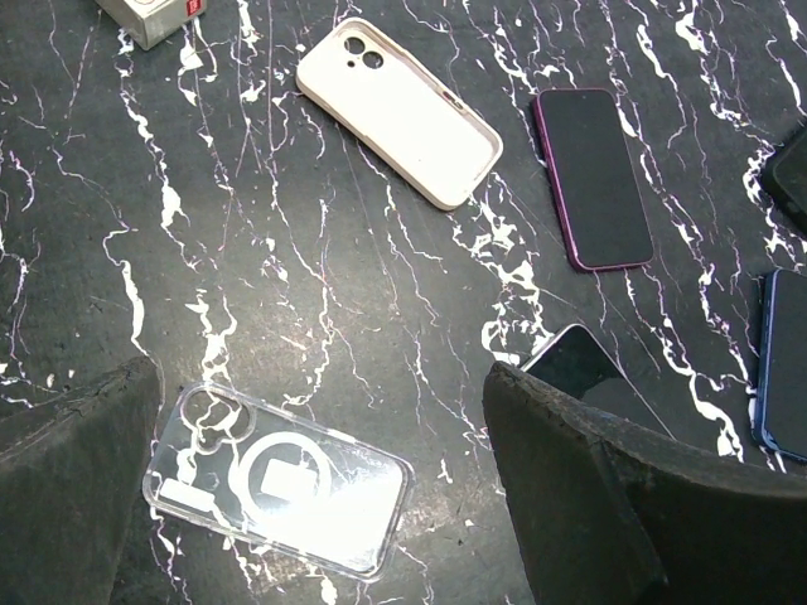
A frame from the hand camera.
Is the phone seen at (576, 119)'s pixel x-coordinate greater than half the image width?
Answer:
Yes
To bring the phone within the gripper's grasp, should the gripper travel toward the camera image's left side?
Answer:
No
